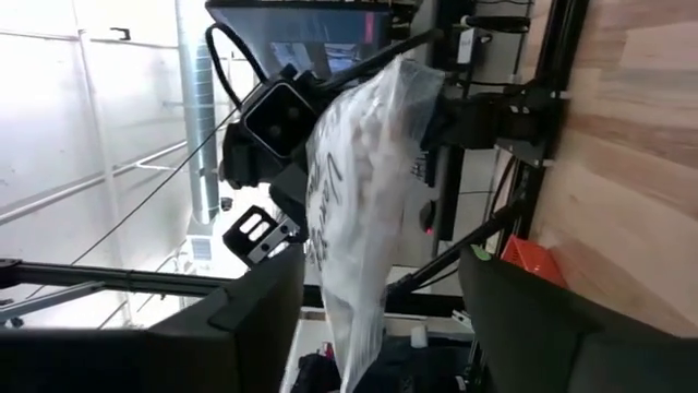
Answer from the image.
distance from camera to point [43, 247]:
242.7 centimetres
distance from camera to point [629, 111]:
41.7 centimetres
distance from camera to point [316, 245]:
13.4 centimetres
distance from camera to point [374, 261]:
11.6 centimetres
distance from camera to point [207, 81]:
368.4 centimetres
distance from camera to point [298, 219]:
24.0 centimetres
